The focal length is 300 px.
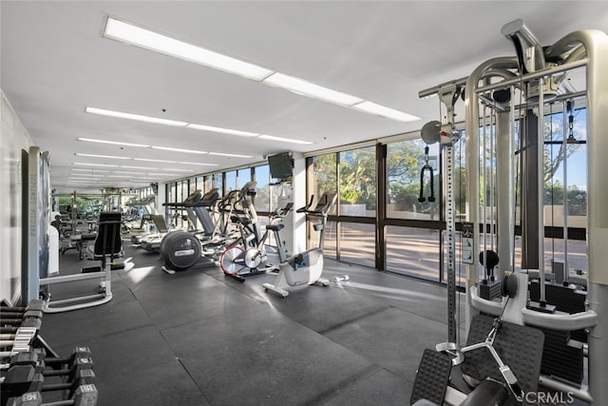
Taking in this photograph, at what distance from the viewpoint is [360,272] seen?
18.1ft

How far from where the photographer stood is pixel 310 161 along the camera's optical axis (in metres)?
7.32

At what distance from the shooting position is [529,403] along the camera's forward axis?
149cm

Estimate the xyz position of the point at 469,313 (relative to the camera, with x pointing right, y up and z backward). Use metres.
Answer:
(1.19, -0.79, -2.15)

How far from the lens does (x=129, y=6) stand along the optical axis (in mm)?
1787

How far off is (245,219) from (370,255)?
254cm

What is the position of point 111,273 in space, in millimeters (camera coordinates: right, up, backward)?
(-3528, -1289, -5520)

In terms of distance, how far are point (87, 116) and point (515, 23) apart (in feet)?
15.4

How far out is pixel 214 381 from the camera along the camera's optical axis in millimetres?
2178

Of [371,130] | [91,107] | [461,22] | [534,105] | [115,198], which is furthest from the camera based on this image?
[115,198]

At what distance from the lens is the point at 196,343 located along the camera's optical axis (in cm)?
276

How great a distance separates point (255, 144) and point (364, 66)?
12.5ft

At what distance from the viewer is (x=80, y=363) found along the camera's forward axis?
1.54 m

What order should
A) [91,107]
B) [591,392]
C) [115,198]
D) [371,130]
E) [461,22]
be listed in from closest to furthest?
[591,392]
[461,22]
[91,107]
[371,130]
[115,198]

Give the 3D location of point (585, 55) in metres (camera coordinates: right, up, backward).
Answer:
(1.58, 0.83, -1.69)

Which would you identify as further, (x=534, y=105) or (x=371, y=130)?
(x=371, y=130)

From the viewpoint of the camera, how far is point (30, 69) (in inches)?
104

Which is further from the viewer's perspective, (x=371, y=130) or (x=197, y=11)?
(x=371, y=130)

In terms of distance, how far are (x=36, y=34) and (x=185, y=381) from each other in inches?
104

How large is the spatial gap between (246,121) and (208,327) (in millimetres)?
2769

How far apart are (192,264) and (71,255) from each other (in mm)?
3925

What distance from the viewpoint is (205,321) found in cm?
327

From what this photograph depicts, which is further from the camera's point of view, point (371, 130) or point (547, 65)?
point (371, 130)
